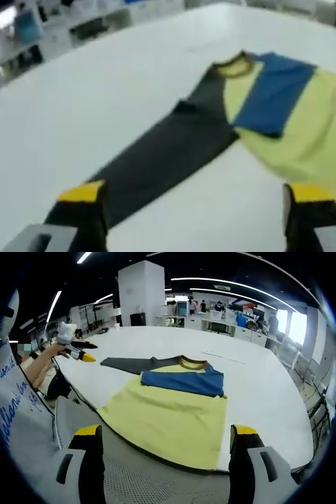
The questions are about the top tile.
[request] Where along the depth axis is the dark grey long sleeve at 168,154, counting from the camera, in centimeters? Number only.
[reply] 31.2
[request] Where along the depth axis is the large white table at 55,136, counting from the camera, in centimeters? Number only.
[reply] 40.1
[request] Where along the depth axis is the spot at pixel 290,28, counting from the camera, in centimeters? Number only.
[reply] 66.9
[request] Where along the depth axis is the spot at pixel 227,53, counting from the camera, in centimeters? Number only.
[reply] 55.2
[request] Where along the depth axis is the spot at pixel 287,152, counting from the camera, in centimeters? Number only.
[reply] 25.8
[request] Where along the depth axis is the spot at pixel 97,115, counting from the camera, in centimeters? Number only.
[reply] 42.9
